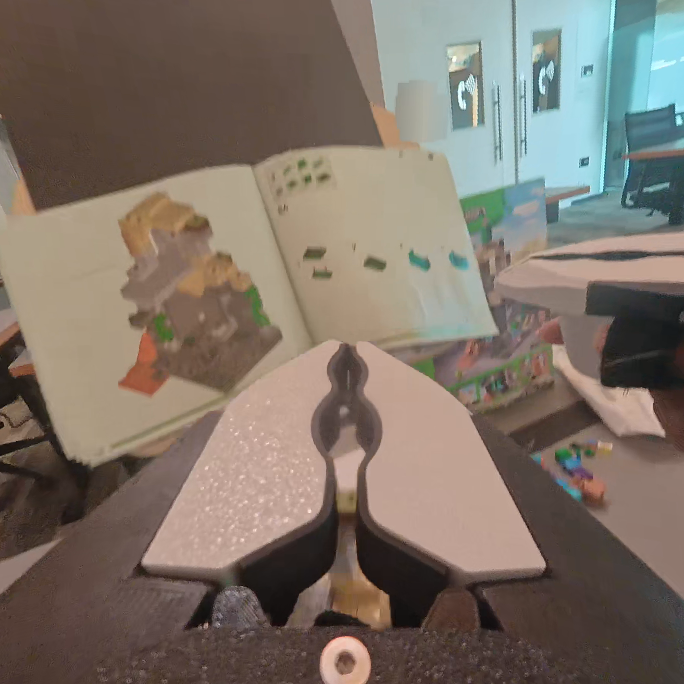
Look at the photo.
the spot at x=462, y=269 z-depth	15.5 in
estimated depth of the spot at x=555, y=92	203.6 in
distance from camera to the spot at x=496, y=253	19.8 in
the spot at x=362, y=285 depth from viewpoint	13.3 in
